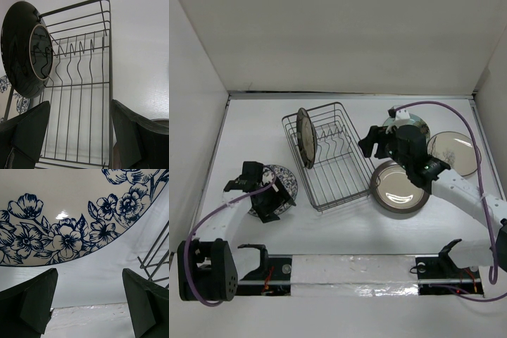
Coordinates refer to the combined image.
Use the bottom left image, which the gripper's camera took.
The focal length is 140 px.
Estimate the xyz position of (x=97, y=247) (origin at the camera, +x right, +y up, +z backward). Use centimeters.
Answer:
(1.5, 0.7, -15.8)

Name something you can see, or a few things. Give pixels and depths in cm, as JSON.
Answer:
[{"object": "floral plate", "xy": [51, 214], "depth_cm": 12.3}]

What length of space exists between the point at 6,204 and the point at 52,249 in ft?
0.178

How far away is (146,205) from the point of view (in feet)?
0.469

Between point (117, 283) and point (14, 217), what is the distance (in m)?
0.219

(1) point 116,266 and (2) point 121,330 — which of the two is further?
(2) point 121,330

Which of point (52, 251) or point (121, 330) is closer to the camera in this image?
point (52, 251)

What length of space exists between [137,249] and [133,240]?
0.095 ft

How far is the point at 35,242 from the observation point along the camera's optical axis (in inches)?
5.15

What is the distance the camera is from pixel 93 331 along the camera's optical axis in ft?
1.384

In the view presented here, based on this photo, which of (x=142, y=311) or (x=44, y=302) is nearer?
(x=142, y=311)

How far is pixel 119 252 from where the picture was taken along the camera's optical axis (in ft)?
0.682

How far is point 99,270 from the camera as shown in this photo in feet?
0.719

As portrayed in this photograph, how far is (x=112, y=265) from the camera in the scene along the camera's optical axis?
0.223 meters

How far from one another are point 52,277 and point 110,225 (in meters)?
0.081

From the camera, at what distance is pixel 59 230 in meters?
0.135

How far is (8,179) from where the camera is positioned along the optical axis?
0.320 feet

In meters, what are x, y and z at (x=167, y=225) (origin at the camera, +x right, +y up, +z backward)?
(0.124, 0.041, -0.195)
